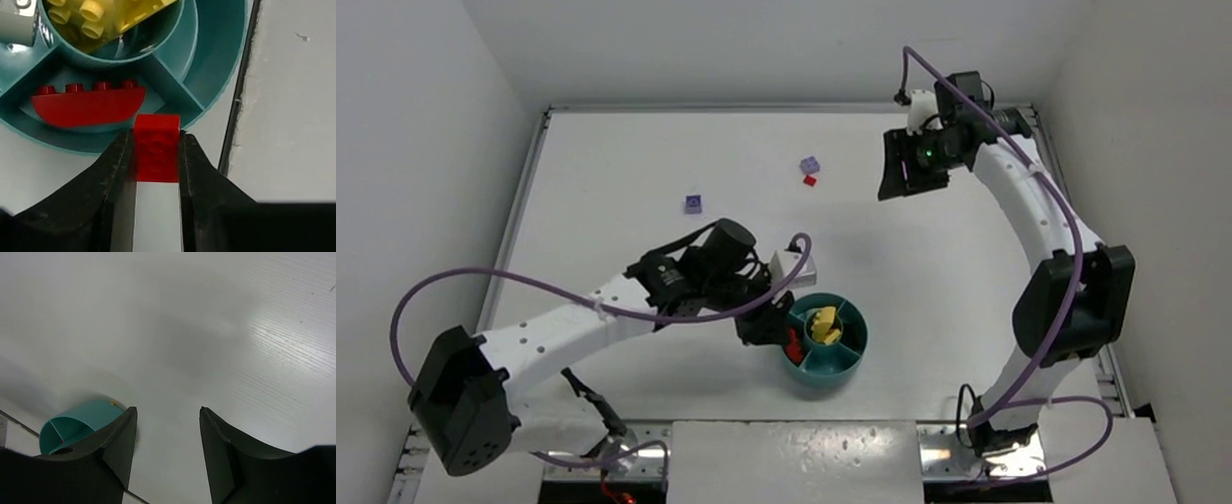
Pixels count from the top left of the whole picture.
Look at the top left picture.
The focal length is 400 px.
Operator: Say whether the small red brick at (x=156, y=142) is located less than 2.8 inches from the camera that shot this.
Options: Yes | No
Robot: No
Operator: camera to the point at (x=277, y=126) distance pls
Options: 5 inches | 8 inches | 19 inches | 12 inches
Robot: 12 inches
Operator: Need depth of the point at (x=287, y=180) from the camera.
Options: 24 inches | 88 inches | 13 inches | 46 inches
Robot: 13 inches
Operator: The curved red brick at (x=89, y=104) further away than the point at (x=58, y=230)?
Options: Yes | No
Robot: Yes
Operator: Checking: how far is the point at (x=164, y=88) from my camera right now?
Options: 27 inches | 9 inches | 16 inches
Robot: 9 inches
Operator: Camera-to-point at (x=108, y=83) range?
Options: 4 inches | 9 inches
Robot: 9 inches
